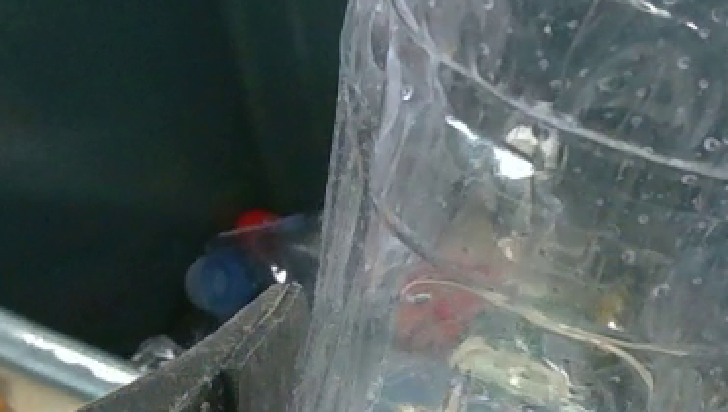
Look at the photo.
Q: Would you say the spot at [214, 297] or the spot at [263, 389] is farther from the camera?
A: The spot at [214, 297].
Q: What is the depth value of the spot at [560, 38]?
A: 0.096 meters.
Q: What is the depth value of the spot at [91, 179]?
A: 0.409 meters.
